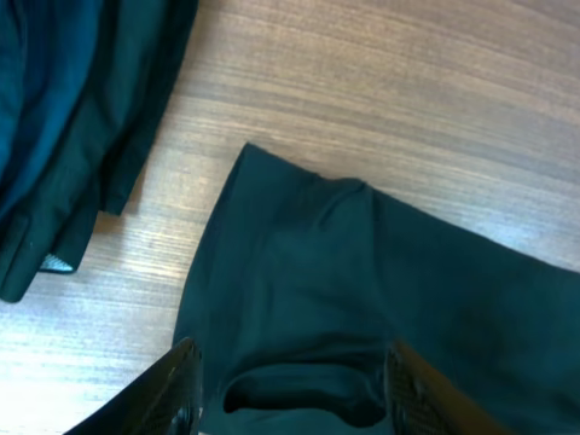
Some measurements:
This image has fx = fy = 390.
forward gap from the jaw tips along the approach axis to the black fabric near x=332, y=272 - 0.19 m
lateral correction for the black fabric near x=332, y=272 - right
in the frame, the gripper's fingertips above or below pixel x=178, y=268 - below
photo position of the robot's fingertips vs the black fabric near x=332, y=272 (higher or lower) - lower
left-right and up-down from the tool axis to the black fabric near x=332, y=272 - 0.03 m right, then 0.10 m down
